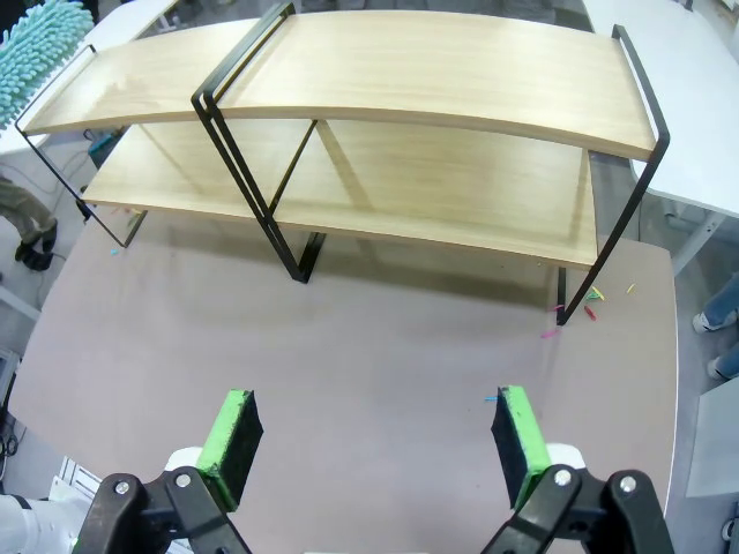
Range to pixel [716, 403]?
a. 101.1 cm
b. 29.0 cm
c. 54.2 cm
a
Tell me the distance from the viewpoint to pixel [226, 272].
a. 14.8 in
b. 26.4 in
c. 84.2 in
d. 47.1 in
b
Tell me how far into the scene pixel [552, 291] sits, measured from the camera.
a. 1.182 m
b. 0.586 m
b
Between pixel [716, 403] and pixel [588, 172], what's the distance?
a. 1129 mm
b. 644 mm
a
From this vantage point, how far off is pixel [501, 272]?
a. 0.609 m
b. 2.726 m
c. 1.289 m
a
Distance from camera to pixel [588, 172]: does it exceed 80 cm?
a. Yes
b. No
b
